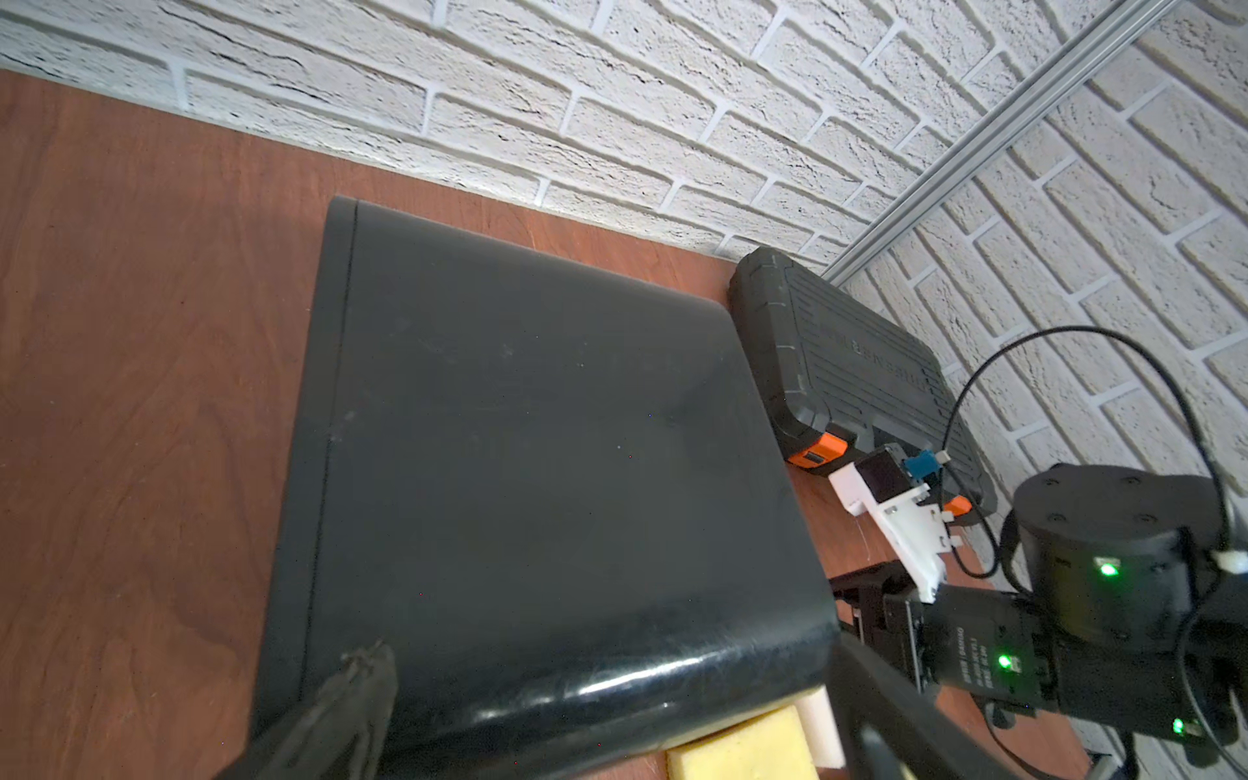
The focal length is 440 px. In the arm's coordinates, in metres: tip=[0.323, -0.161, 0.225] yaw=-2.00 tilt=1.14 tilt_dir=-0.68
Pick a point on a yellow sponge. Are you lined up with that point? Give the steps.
Yellow sponge: pixel (760, 749)
Spot straight below the gripper: (564, 664)
Gap right in the image ≈ 0.218 m
Gap up in the image ≈ -0.025 m
Image right, in the arm's axes = (cos(yaw), sin(yaw)) = (cos(-2.00), sin(-2.00)) = (-0.416, -0.909)
Image up, in the arm's axes = (-sin(yaw), cos(yaw)) = (0.909, -0.416)
Move = gap right × image right + gap up × image up = 0.218 × (-0.416, -0.909) + (-0.025) × (0.909, -0.416) = (-0.113, -0.188) m
New position = tip + move = (0.323, -0.161) + (-0.113, -0.188) = (0.210, -0.349) m
Length of the move = √((-0.113)² + (-0.188)²) = 0.219 m
Lined up (within 0.02 m)? 0.219 ≥ 0.02, so no
